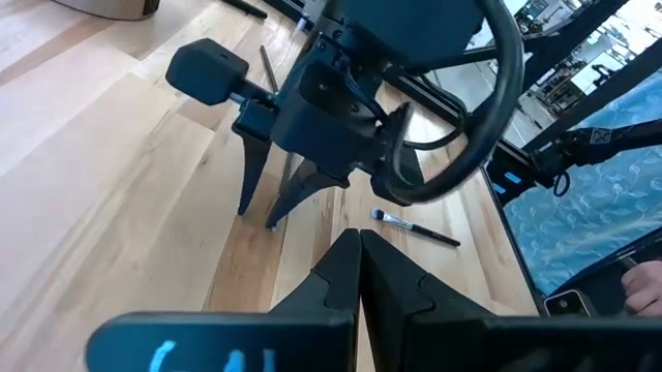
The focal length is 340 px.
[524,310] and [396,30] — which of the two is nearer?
[396,30]

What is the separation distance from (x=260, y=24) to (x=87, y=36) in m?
0.266

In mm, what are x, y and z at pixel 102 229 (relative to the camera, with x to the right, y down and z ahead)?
(-143, 26, 206)

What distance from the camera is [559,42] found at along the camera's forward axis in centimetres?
59.8

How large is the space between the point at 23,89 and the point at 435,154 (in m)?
0.521

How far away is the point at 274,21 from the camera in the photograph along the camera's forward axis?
1.800 feet

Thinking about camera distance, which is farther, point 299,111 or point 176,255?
point 176,255

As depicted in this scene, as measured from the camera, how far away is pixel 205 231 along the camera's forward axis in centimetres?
24.3

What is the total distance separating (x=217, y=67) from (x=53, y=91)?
5.36 inches

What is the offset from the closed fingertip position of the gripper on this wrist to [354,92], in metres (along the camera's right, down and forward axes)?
(0.003, -0.079, 0.100)

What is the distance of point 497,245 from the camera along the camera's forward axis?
1.603ft

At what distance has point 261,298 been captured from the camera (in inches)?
9.30

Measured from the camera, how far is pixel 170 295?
0.204 m

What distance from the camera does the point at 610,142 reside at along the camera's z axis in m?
0.709

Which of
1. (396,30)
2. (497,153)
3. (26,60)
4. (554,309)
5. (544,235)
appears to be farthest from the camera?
(544,235)

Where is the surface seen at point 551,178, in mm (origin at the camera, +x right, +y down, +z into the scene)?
(530, -25, 807)

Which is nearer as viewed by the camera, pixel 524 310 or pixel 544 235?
pixel 524 310

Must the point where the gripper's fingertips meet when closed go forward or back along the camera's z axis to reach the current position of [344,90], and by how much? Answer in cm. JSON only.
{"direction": "forward", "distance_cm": 9.9}

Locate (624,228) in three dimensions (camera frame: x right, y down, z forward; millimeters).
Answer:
(1688, 234, 1922)

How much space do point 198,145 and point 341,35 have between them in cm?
16.3

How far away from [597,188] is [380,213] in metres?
2.382

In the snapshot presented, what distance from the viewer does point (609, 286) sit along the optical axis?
190.4cm

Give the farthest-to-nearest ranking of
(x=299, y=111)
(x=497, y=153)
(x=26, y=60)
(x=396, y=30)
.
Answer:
(x=497, y=153) → (x=26, y=60) → (x=299, y=111) → (x=396, y=30)

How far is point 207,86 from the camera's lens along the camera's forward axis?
215mm

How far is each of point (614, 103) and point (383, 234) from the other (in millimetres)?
2616

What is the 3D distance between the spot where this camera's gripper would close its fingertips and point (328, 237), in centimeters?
20.3

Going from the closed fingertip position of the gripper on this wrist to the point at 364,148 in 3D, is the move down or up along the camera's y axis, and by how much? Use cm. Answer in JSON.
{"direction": "up", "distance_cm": 4.1}
